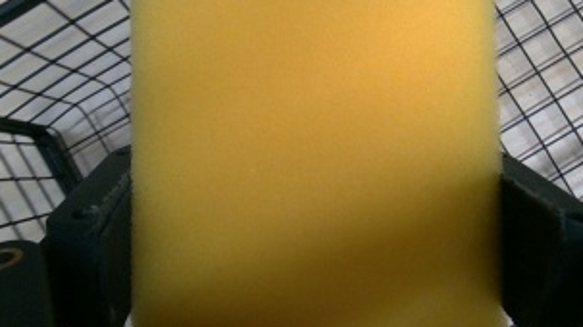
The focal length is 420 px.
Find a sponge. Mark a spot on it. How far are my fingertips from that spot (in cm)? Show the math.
Where the fingertips would meet: pixel (303, 166), depth ≈ 11.4 cm
Sponge: pixel (312, 147), depth ≈ 6.8 cm
Ahead = object depth - fingertip depth = 6.8 - 11.4 = -4.6 cm
Right of the fingertips ≈ -0.2 cm
Down from the fingertips ≈ -0.6 cm
Distance = sqrt(ahead^2 + right^2 + down^2) = sqrt((-4.6)^2 + (-0.2)^2 + (-0.6)^2) = 4.6 cm
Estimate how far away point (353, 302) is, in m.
0.069
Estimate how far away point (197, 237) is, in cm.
6.8
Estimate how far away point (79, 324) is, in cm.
6.6
